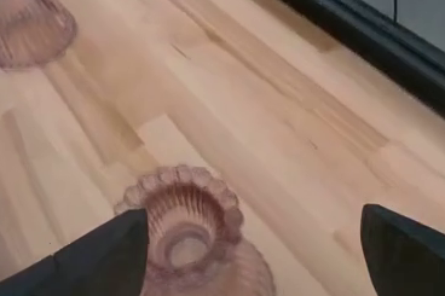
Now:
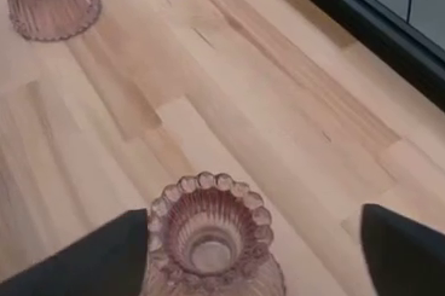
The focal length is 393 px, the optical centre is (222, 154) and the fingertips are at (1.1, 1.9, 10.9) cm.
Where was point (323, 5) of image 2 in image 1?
[303, 11]
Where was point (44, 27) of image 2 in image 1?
[17, 53]
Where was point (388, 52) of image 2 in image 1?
[373, 54]
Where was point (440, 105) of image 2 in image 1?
[431, 105]
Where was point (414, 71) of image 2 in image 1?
[400, 72]
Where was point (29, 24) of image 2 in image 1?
[3, 52]
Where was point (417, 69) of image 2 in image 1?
[403, 69]
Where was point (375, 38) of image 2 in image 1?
[357, 40]
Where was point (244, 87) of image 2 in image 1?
[227, 100]
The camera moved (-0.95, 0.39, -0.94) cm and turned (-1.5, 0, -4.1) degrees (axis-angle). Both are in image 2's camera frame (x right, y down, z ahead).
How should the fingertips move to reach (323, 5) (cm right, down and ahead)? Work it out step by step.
In image 1: (303, 11)
Lens distortion: small
Corrected for the turn = (303, 11) rotated by (1.5, 0, 4.1) degrees = (314, 5)
Disparity in x = 314 - 323 = -9 px, too small to triangulate
Estimated depth ≈ 30.4 cm
Right of the camera = (x - centre x) * depth / focal length = (323 - 222) * 30.4 / 393 = 7.8 cm
Down from the camera = (y - centre y) * depth / focal length = (5 - 154) * 30.4 / 393 = -11.5 cm
Offset = (right, down, depth) - fingertips = (7.8, -11.5, 30.4) - (1.1, 1.9, 10.9) = (6.7, -13.4, 19.5) cm
Between the fingers? no
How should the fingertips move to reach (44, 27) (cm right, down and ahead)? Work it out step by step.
In image 1: (17, 53)
Lens distortion: small
Corrected for the turn = (17, 53) rotated by (1.5, 0, 4.1) degrees = (24, 27)
Disparity in x = 24 - 44 = -20 px
Pixels from centre = 24 - 222 = -198 px
Depth = (focal length * move right - pixels from centre * move ahead) / disparity = (393 * (-0.95) - (-198) * (-0.94)) / (-20) = (-373.35 - 186.12) / (-20) = -559.47 / (-20) = 28.0 cm
Right of the camera = (x - centre x) * depth / focal length = (44 - 222) * 28.0 / 393 = -12.7 cm
Down from the camera = (y - centre y) * depth / focal length = (27 - 154) * 28.0 / 393 = -9.0 cm
Offset = (right, down, depth) - fingertips = (-12.7, -9.0, 28.0) - (1.1, 1.9, 10.9) = (-13.8, -10.9, 17.1) cm
Between the fingers? no
